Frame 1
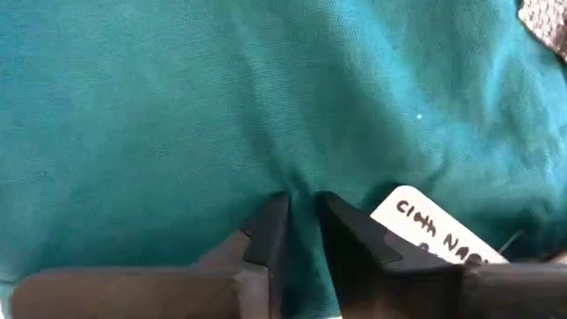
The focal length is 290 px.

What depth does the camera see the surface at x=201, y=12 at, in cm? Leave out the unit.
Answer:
9.6
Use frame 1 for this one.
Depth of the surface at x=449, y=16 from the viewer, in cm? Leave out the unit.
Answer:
10.4
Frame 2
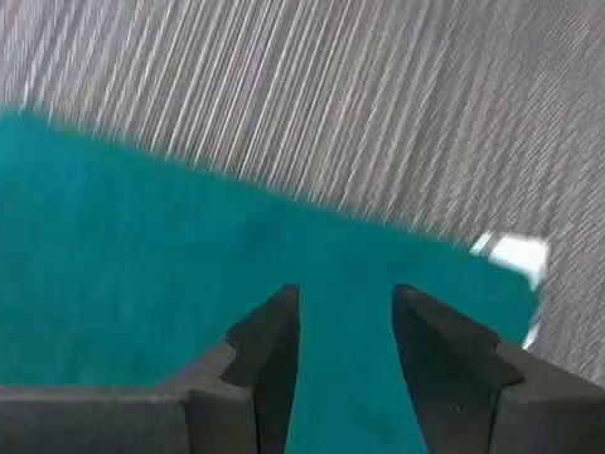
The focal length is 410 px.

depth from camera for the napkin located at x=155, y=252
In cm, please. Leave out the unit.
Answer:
19.0
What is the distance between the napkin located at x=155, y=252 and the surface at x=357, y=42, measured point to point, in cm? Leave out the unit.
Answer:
13.7
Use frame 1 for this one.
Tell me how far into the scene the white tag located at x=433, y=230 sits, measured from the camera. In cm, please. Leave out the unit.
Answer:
10.9
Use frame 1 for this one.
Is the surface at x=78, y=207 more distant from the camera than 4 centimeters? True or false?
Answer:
true
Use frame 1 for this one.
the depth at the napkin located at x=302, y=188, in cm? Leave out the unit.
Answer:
10.6
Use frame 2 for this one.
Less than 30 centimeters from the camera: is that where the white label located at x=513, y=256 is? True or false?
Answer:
true
